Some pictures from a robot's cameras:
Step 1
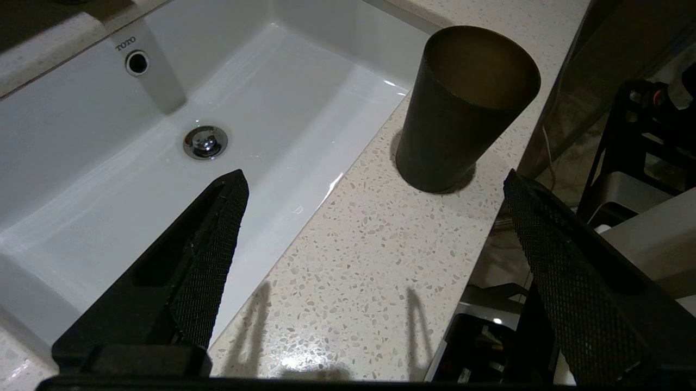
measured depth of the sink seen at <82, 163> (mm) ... 408
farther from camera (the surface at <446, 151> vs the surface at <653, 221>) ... surface at <653, 221>
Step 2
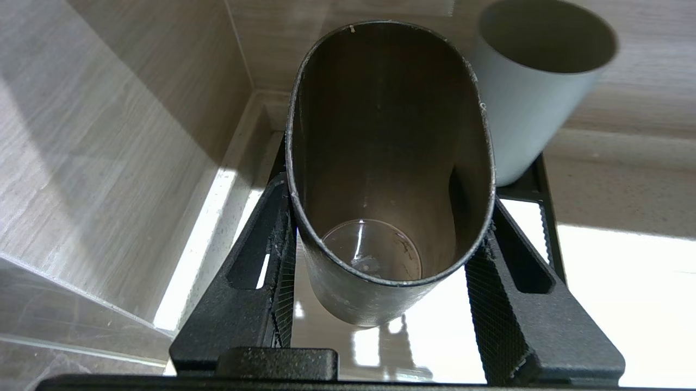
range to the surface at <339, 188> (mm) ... 146
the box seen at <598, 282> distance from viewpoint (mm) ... 305
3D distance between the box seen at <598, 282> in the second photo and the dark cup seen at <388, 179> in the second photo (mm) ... 272
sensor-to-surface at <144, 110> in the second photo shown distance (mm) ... 210
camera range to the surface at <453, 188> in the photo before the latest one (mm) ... 313
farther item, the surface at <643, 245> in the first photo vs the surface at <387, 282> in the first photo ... surface at <643, 245> in the first photo
